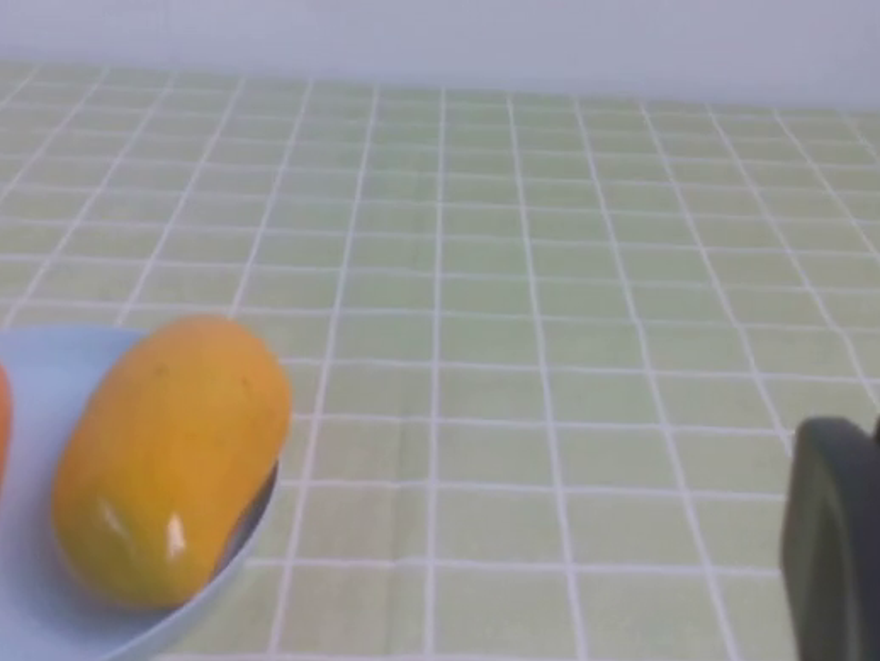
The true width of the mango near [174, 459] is 65 millimeters.
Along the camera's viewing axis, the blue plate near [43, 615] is 329 millimeters out.
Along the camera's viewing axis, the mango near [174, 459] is 325 millimeters out.
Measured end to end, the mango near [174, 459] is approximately 105 millimeters.
